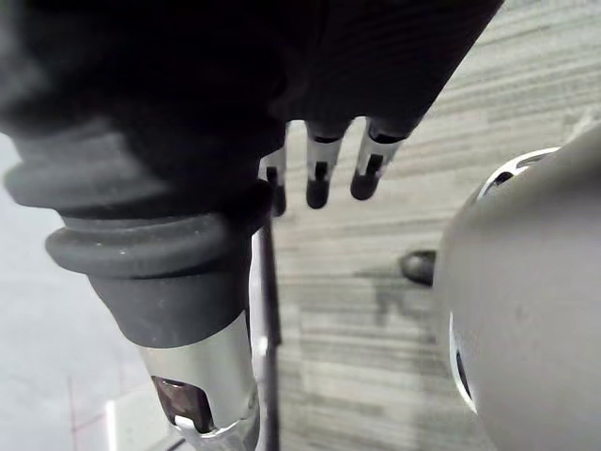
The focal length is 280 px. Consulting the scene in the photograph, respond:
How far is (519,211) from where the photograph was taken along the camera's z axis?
0.485 feet

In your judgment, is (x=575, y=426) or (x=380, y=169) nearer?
(x=575, y=426)

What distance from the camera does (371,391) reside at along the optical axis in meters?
0.609

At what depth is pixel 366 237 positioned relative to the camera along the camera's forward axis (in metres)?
0.607

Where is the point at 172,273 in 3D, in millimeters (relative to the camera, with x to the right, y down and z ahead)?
(-26, 8, 61)

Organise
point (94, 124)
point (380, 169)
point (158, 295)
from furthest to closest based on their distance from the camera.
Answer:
1. point (380, 169)
2. point (158, 295)
3. point (94, 124)

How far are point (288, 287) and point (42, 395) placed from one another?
0.477 metres

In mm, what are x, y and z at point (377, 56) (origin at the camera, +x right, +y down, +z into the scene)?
(18, -38, 60)

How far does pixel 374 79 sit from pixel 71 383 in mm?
411

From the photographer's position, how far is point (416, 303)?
566 millimetres

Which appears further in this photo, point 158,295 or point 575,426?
point 575,426

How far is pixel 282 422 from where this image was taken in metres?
0.708

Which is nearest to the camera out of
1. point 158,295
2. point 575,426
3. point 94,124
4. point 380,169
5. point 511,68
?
point 94,124

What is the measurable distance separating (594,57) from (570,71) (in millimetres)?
40

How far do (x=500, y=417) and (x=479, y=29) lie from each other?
0.174 meters

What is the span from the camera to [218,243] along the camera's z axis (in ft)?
0.200

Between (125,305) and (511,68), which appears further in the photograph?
(511,68)

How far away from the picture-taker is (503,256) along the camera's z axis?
0.151m

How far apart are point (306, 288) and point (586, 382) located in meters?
0.574

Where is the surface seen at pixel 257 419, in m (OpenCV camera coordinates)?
(-0.012, 0.060, 0.095)

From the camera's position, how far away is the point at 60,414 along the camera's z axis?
0.982 ft

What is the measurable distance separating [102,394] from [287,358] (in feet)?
1.412

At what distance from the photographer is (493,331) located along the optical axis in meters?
0.151
